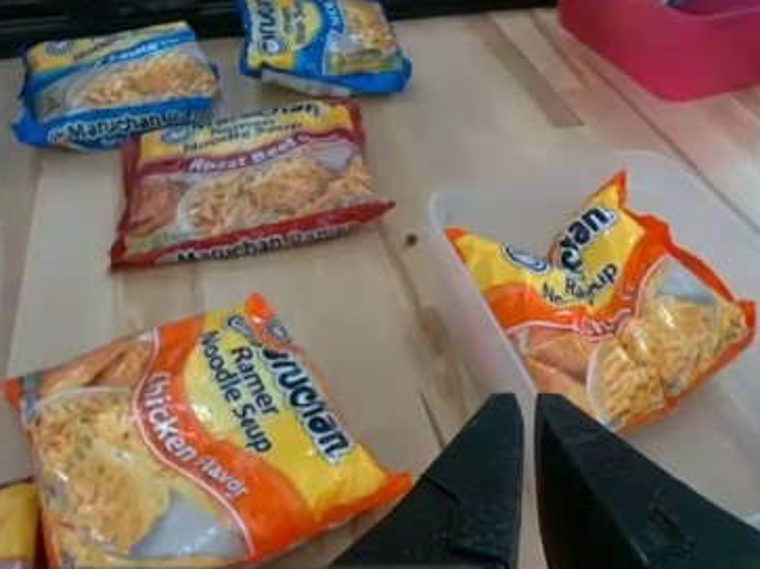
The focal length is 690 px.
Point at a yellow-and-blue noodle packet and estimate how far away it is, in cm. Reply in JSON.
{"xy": [124, 84], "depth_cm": 42.5}
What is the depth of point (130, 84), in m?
0.425
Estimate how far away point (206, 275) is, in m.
0.352
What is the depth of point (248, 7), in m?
0.497
